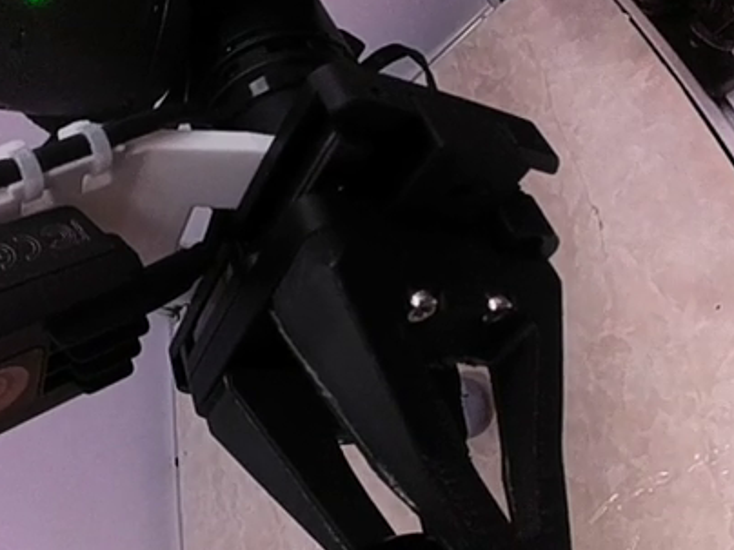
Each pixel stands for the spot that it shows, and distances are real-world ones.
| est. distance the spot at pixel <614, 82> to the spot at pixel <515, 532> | 40.2 cm |
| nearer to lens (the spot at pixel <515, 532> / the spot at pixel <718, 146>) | the spot at pixel <515, 532> |
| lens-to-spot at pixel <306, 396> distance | 14.3 cm |
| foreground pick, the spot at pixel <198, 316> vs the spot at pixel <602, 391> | the spot at pixel <198, 316> |
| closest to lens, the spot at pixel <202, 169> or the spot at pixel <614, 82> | the spot at pixel <202, 169> |
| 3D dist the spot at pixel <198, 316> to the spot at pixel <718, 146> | 34.3 cm |
